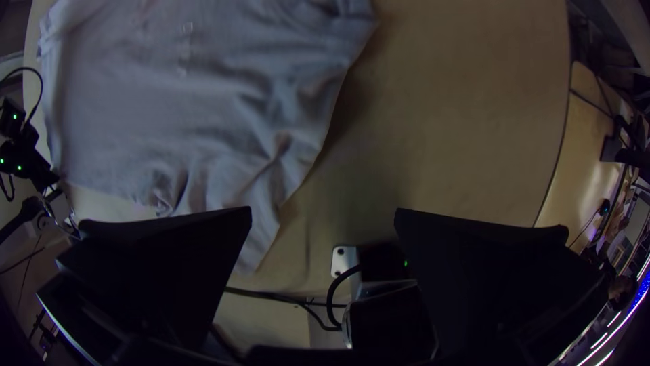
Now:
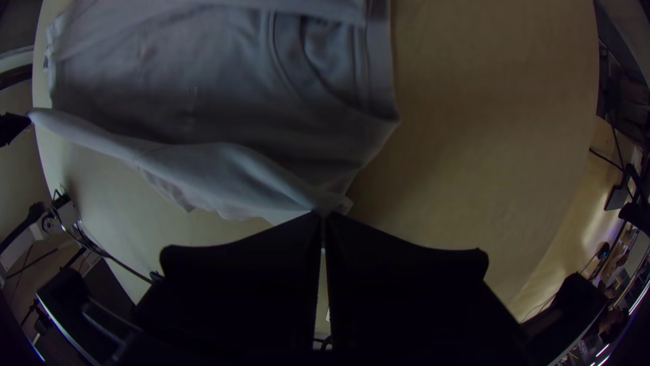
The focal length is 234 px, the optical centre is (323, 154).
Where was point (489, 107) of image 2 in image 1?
[458, 20]
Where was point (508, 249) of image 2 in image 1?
[511, 173]
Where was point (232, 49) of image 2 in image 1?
out of view
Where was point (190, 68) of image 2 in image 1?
[189, 10]
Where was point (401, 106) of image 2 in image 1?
[378, 18]
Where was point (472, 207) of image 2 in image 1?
[464, 118]
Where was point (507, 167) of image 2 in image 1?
[489, 77]
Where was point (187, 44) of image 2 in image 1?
out of view
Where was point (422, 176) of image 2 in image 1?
[409, 82]
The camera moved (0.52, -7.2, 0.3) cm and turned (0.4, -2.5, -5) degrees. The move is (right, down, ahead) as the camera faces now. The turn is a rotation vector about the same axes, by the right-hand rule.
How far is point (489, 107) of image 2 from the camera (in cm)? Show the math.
In image 1: (458, 20)
Lens distortion: too large to triangulate
Estimated depth: about 15.4 cm
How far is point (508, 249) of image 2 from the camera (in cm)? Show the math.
In image 1: (511, 173)
Lens distortion: too large to triangulate
Estimated depth: about 19.9 cm
